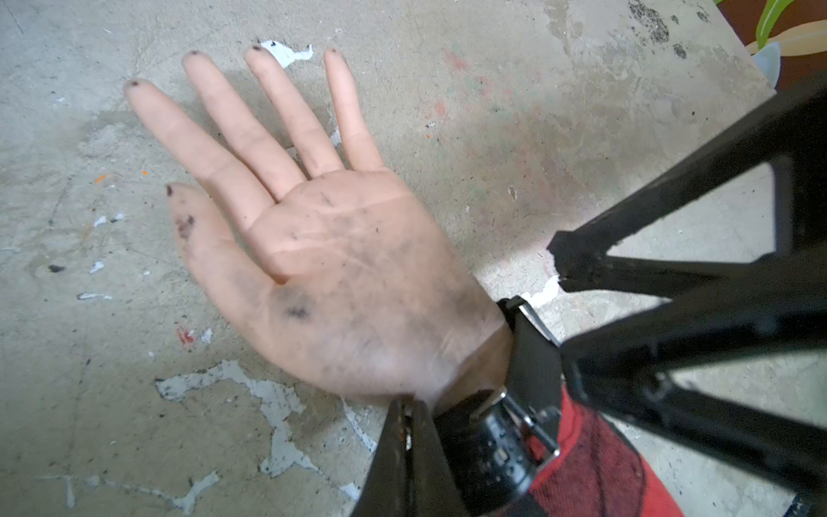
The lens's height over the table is 16 centimetres.
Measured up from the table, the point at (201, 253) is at 5 centimetres.
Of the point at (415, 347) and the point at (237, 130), the point at (237, 130) is lower.
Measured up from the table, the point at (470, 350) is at 6 centimetres.
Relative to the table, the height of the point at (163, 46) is 0 centimetres.
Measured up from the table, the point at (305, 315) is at 6 centimetres.
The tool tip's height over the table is 5 centimetres.
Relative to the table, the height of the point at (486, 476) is 7 centimetres.
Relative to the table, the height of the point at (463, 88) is 0 centimetres.
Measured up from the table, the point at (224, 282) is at 5 centimetres.
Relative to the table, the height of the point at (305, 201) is 4 centimetres.
